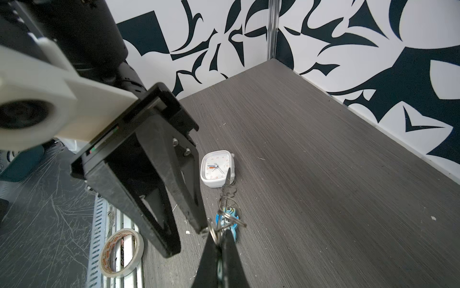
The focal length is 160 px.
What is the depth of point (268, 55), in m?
0.81
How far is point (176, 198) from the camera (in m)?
0.10
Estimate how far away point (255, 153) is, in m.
0.48
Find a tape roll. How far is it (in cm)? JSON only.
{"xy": [123, 232], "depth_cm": 39.8}
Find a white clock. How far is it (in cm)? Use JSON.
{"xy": [218, 160], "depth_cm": 45.3}
